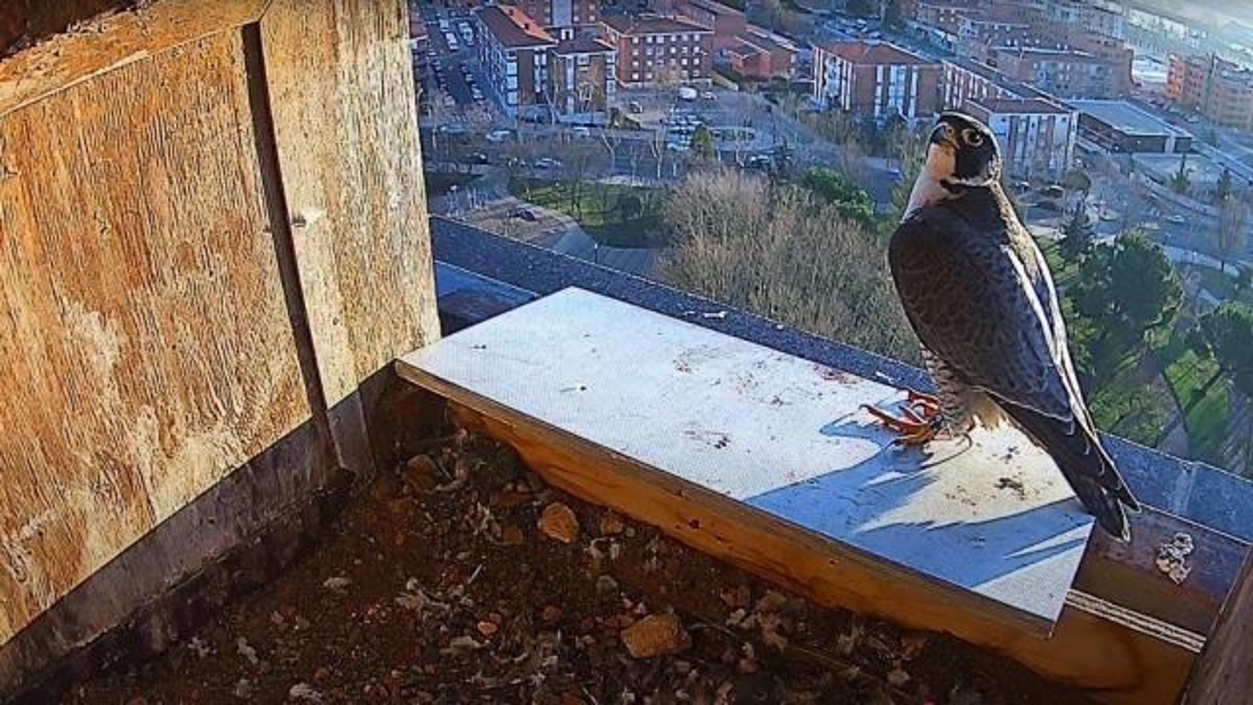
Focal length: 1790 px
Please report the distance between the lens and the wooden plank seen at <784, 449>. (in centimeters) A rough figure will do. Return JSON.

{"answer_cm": 183}

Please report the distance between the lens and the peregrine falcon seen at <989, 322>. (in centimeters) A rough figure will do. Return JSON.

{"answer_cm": 175}

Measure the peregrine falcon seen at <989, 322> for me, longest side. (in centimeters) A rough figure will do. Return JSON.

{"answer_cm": 44}

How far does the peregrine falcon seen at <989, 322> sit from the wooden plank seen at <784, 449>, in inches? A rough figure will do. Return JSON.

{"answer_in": 10}

